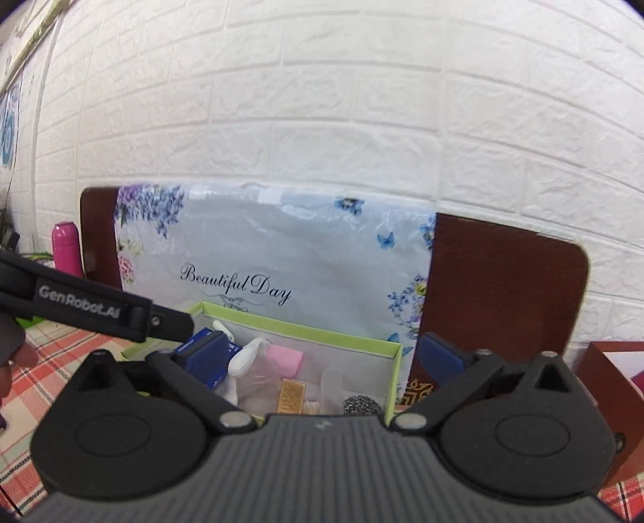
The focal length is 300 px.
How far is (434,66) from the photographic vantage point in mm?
267

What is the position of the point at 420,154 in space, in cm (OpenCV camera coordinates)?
(10.6, -11.8, 30.0)

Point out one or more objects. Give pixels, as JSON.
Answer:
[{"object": "steel scrubber", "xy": [360, 404]}]

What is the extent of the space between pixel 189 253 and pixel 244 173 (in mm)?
133

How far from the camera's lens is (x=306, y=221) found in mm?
329

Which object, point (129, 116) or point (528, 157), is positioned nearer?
point (528, 157)

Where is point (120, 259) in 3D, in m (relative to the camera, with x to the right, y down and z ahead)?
(-0.346, -0.004, 0.427)

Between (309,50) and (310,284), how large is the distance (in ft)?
0.944

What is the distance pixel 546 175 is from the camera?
0.859ft

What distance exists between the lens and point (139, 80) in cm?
36.9

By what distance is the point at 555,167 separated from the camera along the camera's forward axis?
255 mm

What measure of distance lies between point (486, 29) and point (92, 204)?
693 millimetres

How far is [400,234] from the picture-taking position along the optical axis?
0.306 meters

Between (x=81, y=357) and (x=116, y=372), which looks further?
(x=81, y=357)

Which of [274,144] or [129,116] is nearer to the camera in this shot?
[274,144]

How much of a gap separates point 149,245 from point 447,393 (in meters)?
0.450

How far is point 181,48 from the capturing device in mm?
336

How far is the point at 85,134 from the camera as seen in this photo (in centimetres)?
43.2
